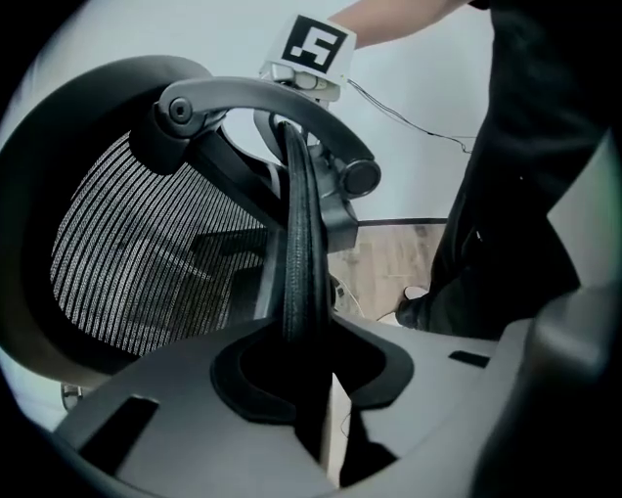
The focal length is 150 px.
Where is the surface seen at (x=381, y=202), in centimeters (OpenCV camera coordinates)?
(53.2, -35.2, 101.5)

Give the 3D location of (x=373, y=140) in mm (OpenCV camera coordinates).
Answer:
(348, -609, 678)

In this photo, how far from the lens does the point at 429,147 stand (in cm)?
61.5

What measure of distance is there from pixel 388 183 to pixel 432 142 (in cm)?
38.2

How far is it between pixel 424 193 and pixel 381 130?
56.0 centimetres

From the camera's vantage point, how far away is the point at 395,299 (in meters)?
0.908

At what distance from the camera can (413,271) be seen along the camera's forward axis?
958 millimetres

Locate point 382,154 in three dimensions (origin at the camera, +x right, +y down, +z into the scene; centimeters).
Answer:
(42.7, -56.3, 73.3)

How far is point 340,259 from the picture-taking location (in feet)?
3.777

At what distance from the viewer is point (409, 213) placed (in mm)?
1042

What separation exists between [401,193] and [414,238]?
0.398 meters

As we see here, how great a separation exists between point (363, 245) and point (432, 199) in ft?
2.151

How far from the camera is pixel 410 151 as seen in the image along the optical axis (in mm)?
672

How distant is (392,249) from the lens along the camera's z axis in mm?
1080

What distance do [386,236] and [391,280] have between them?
374mm

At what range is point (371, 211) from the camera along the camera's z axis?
1102 millimetres

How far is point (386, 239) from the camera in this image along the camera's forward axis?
113.2cm

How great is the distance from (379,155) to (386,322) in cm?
103.5
